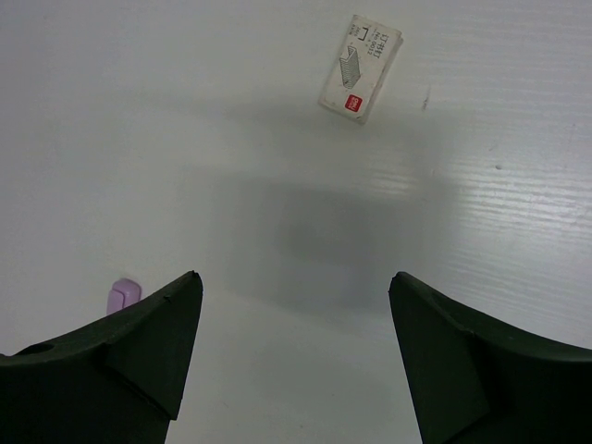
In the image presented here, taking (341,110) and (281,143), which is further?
(281,143)

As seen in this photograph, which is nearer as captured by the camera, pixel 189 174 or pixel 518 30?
pixel 518 30

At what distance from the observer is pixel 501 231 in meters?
0.215

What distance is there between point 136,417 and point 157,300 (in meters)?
0.032

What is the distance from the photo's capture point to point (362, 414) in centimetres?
25.8

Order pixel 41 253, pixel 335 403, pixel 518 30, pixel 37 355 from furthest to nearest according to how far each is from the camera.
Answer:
pixel 41 253 → pixel 335 403 → pixel 518 30 → pixel 37 355

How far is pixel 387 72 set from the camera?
22.0 cm

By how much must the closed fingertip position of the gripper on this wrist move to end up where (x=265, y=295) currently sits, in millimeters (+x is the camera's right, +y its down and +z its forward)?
(-24, 29, 119)

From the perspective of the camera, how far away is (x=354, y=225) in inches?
9.50

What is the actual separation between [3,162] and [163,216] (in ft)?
0.592

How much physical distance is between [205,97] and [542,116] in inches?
8.46

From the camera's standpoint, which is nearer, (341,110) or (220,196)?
(341,110)

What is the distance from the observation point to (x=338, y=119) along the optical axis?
235 mm

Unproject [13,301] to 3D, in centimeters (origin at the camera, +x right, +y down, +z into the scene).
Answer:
(-28.5, 7.3, 35.4)

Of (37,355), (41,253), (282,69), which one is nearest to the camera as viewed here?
(37,355)

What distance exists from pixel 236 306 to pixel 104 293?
0.130 meters

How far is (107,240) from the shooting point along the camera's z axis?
0.307 m

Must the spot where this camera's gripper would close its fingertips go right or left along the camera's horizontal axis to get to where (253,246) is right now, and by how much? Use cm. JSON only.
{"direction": "left", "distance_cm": 3.3}

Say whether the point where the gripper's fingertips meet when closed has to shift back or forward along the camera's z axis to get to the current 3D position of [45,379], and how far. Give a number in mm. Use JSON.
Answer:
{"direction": "back", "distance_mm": 92}

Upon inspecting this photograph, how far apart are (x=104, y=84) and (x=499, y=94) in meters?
0.284

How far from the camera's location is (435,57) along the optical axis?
8.40 inches

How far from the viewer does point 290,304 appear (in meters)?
0.263

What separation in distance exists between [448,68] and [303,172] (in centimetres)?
10.7

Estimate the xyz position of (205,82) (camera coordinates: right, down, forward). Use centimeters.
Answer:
(-7.0, -10.3, 26.0)

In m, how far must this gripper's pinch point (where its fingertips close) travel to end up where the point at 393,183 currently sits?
0.112

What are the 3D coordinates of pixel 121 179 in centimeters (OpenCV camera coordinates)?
(-14.7, -3.8, 29.4)

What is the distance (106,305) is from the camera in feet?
1.043
